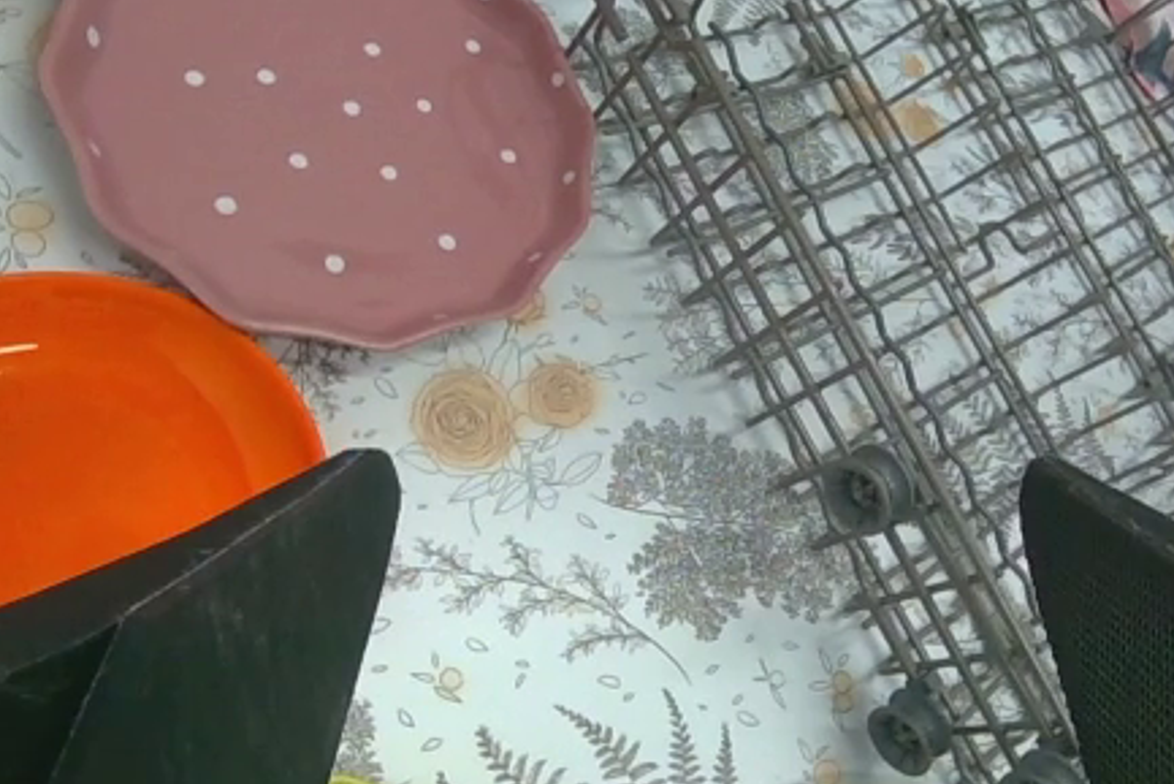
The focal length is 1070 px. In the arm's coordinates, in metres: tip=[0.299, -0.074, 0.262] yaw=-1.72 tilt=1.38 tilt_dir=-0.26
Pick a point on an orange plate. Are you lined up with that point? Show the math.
Orange plate: at (61, 419)
Going straight down, the gripper lands at: (320, 699)
Offset right in the image ≈ -0.093 m
Offset up in the image ≈ 0.072 m
Image right, in the arm's axes = (cos(yaw), sin(yaw)) = (cos(-1.72), sin(-1.72)) = (-0.149, -0.989)
Image up, in the arm's axes = (-sin(yaw), cos(yaw)) = (0.989, -0.149)
Move = offset right × image right + offset up × image up = -0.093 × (-0.149, -0.989) + 0.072 × (0.989, -0.149) = (0.085, 0.081) m
Target = tip + move = (0.299, -0.074) + (0.085, 0.081) = (0.384, 0.007) m
Distance to move = √(0.085² + 0.081²) = 0.117 m
Lined up (within 0.02 m)? 0.117 ≥ 0.02, so no
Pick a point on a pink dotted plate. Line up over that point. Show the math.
Pink dotted plate: at (318, 112)
Going straight down, the gripper lands at: (320, 699)
Offset right in the image ≈ -0.040 m
Offset up in the image ≈ 0.205 m
Image right, in the arm's axes = (cos(yaw), sin(yaw)) = (cos(-1.72), sin(-1.72)) = (-0.149, -0.989)
Image up, in the arm's axes = (-sin(yaw), cos(yaw)) = (0.989, -0.149)
Move = offset right × image right + offset up × image up = -0.040 × (-0.149, -0.989) + 0.205 × (0.989, -0.149) = (0.209, 0.009) m
Target = tip + move = (0.299, -0.074) + (0.209, 0.009) = (0.508, -0.065) m
Distance to move = √(0.209² + 0.009²) = 0.209 m
Lined up before the move (within 0.02 m)? 0.209 ≥ 0.02, so no
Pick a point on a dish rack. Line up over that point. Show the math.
Dish rack: at (977, 256)
Going straight down, the gripper lands at: (320, 699)
Offset right in the image ≈ 0.297 m
Offset up in the image ≈ 0.251 m
Image right, in the arm's axes = (cos(yaw), sin(yaw)) = (cos(-1.72), sin(-1.72)) = (-0.149, -0.989)
Image up, in the arm's axes = (-sin(yaw), cos(yaw)) = (0.989, -0.149)
Move = offset right × image right + offset up × image up = 0.297 × (-0.149, -0.989) + 0.251 × (0.989, -0.149) = (0.204, -0.331) m
Target = tip + move = (0.299, -0.074) + (0.204, -0.331) = (0.503, -0.405) m
Distance to move = √(0.204² + (-0.331)²) = 0.389 m
Lined up before the move (within 0.02 m)? 0.389 ≥ 0.02, so no
